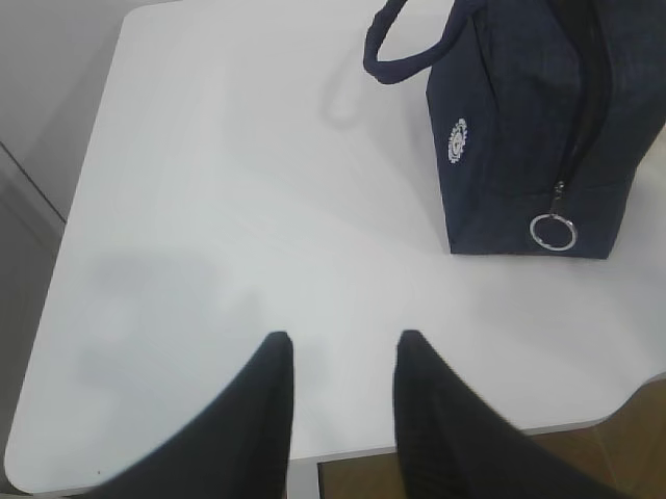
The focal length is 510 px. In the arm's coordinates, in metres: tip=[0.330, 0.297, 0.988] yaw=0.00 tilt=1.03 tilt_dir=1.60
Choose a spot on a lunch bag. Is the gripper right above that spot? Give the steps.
Lunch bag: pixel (536, 125)
Going straight down, the gripper lands: below the picture
Offset right in the picture ≈ 0.111 m
Offset up in the picture ≈ 0.189 m
Picture right, in the arm's axes = (cos(yaw), sin(yaw)) = (cos(0.00), sin(0.00)) = (1.000, 0.000)
Picture up, in the arm's axes = (-sin(yaw), cos(yaw)) = (0.000, 1.000)
Move = offset right * picture right + offset up * picture up = 0.111 * (1.000, 0.000) + 0.189 * (0.000, 1.000) = (0.111, 0.189) m
Target = tip + move = (0.330, 0.297) + (0.111, 0.189) = (0.441, 0.486) m
Length of the move = sqrt(0.111^2 + 0.189^2) = 0.219 m
Lined up (within 0.02 m)? 0.219 >= 0.02, so no
